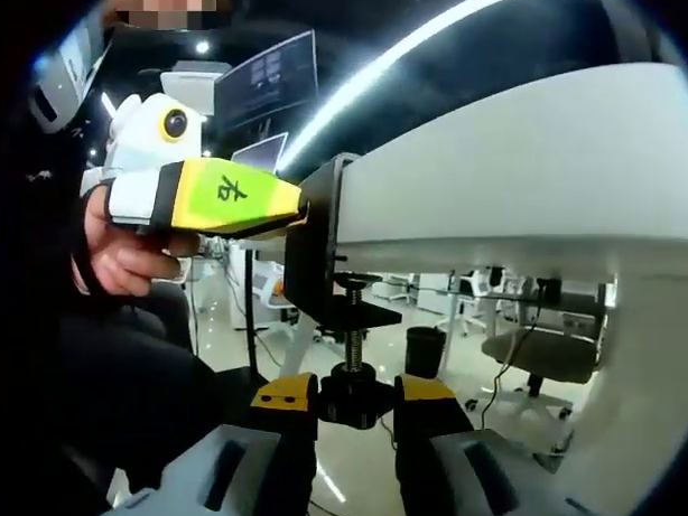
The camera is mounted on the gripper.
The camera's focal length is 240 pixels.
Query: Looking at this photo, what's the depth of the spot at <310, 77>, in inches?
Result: 27.0 inches
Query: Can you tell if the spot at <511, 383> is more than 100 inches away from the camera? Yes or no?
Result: No
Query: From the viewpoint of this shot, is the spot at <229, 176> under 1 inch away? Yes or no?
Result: No
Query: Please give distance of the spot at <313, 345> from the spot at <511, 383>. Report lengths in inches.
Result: 59.5 inches
